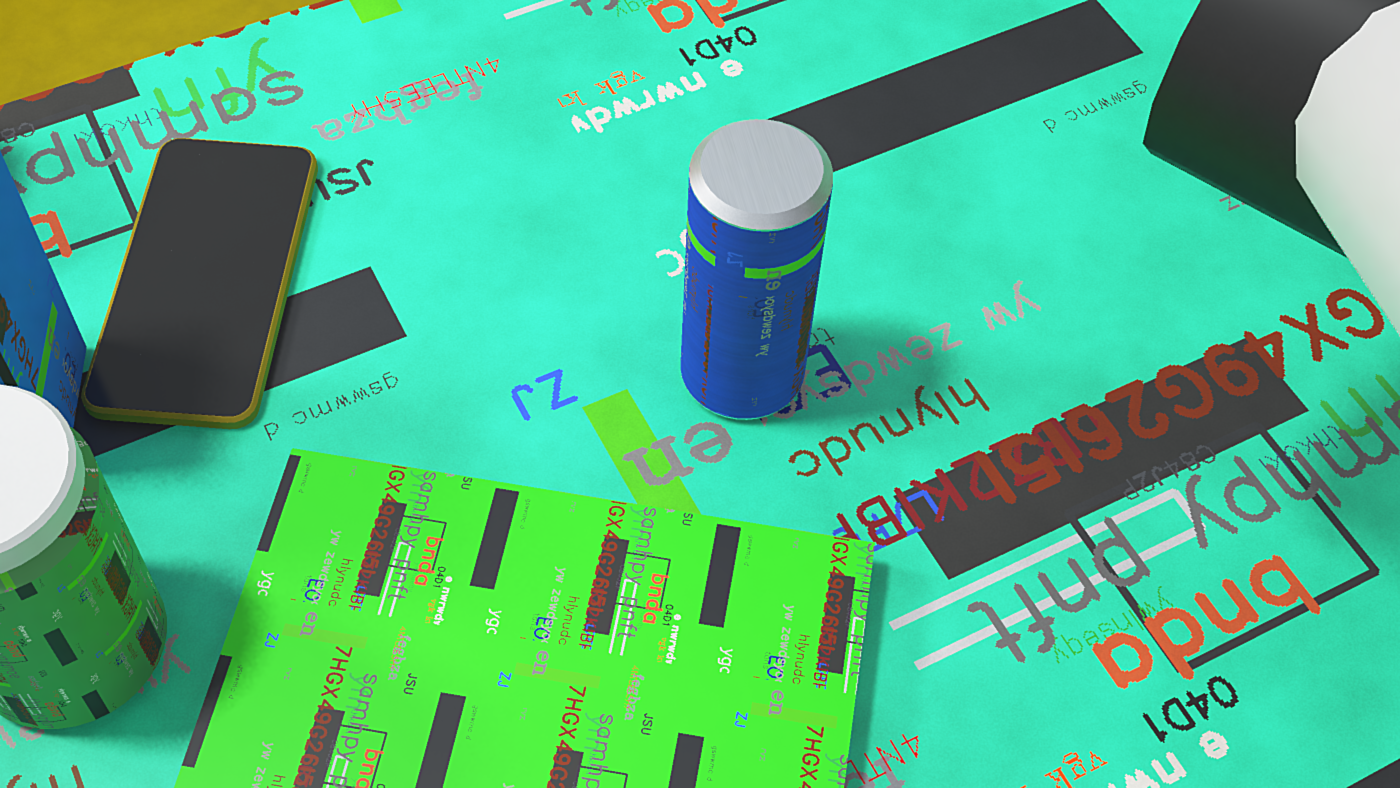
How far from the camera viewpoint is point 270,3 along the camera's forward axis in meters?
2.026

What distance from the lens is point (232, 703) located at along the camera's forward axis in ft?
2.129

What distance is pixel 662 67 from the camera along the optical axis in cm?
85.6

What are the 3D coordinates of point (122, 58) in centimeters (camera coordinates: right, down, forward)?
(-64.2, -37.3, 197.1)

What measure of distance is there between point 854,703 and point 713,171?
0.203 meters

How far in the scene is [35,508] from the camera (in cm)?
56.2

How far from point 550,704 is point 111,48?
5.051ft

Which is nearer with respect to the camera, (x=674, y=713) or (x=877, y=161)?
(x=674, y=713)

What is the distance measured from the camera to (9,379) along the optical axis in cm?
65.9

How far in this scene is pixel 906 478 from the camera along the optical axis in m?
0.732

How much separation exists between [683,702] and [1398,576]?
0.296m

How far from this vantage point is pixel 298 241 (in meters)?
0.784

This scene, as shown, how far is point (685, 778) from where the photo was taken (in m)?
0.639

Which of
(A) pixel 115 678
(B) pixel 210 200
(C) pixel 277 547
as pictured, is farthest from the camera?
(B) pixel 210 200

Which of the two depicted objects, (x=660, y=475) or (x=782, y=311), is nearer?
(x=782, y=311)

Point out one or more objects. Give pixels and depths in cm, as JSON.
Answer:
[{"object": "can", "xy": [752, 265], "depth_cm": 65.3}]

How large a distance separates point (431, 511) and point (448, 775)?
110 millimetres

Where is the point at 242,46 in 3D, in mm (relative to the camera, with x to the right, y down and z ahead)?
(-220, -167, 854)
